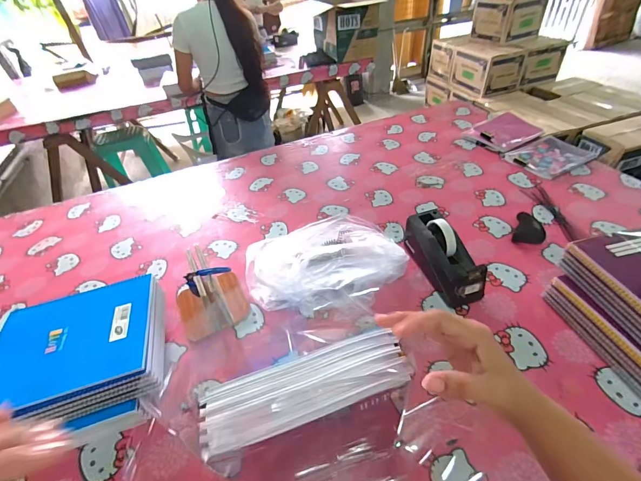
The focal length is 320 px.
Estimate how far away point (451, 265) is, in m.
0.64
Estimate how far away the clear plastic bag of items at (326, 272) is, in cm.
69.7
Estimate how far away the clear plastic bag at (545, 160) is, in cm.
100.9
